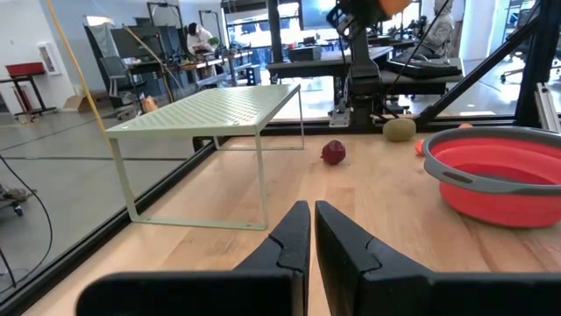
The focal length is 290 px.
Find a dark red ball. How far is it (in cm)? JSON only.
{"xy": [334, 153], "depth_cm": 55.9}
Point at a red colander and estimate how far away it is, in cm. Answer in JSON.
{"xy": [493, 165], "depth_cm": 44.2}
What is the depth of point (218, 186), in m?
0.534
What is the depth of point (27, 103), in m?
4.685
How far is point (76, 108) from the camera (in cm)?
507.9
